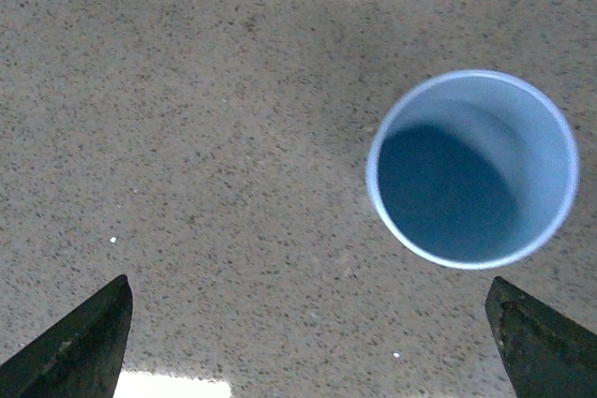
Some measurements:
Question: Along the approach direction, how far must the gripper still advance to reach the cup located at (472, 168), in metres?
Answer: 0.151 m

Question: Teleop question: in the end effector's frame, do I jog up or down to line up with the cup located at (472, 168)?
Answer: down

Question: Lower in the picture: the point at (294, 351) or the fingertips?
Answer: the point at (294, 351)

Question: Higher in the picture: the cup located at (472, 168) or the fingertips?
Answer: the cup located at (472, 168)

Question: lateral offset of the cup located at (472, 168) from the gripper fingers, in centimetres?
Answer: right by 11.5 cm

